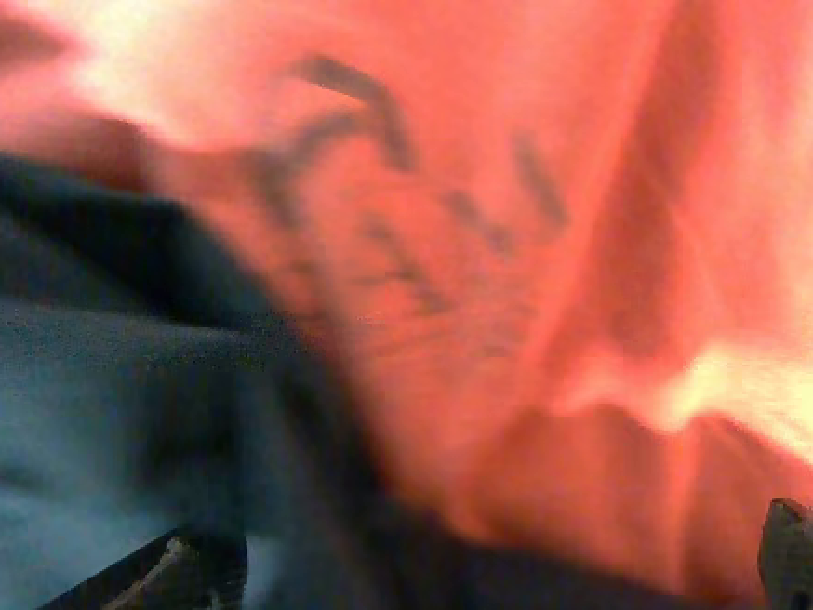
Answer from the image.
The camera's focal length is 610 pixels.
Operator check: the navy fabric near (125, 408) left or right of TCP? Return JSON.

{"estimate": "left"}

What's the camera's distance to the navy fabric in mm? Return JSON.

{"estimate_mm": 122}

